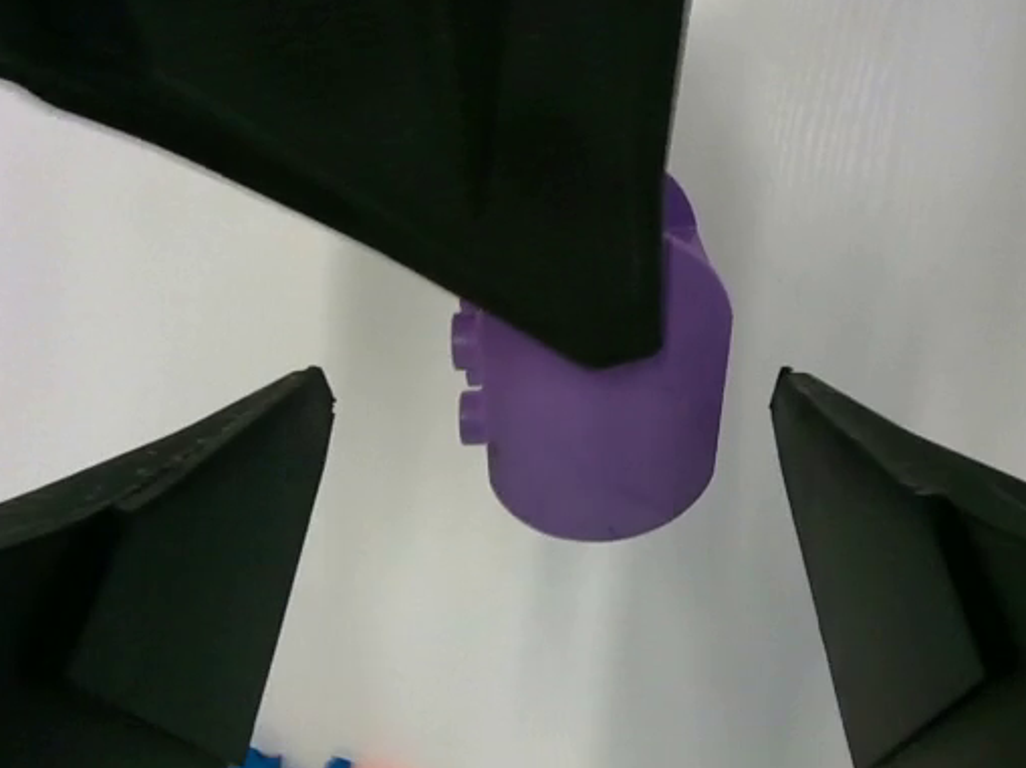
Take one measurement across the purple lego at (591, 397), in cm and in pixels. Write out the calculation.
Real span ~ 4.7 cm
Edge pixels: (489, 460), (731, 311)
Apparent span = sqrt((731 - 489)**2 + (460 - 311)**2) = 284 px
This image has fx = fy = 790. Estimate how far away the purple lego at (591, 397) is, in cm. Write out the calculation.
Distance from the camera = focal length * real span / apparent span = 790 * 4.7 / 284 = 13.1 cm
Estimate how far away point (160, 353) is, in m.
0.391
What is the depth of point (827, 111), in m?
0.332
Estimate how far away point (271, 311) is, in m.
0.380
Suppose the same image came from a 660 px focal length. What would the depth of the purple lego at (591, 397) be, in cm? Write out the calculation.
Distance from the camera = focal length * real span / apparent span = 660 * 4.7 / 284 = 10.9 cm
